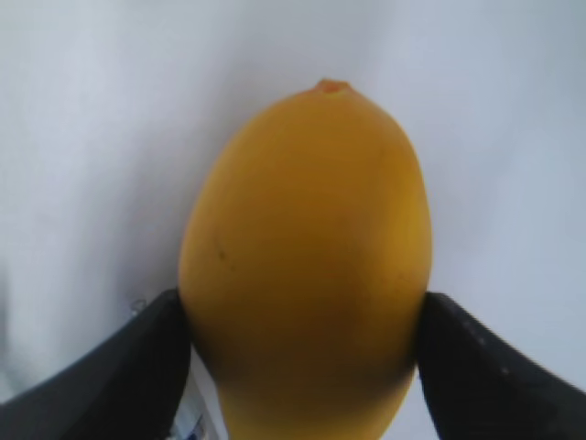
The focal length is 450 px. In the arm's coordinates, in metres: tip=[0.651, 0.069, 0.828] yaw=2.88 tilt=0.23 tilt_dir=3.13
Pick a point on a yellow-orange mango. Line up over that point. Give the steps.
Yellow-orange mango: pixel (308, 256)
Where the gripper would land: (301, 323)
Error right in the image ≈ -0.004 m
Error up in the image ≈ 0.029 m
Image right, in the arm's axes = (cos(yaw), sin(yaw)) = (cos(2.88), sin(2.88)) = (-0.966, 0.259)
Image up, in the arm's axes = (-sin(yaw), cos(yaw)) = (-0.259, -0.966)
Move = error right × image right + error up × image up = -0.004 × (-0.966, 0.259) + 0.029 × (-0.259, -0.966) = (-0.004, -0.029) m
Goal = tip + move = (0.651, 0.069) + (-0.004, -0.029) = (0.647, 0.040) m
Distance to move = √((-0.004)² + (-0.029)²) = 0.029 m
Lined up to begin with (within 0.02 m)? 0.029 ≥ 0.02, so no
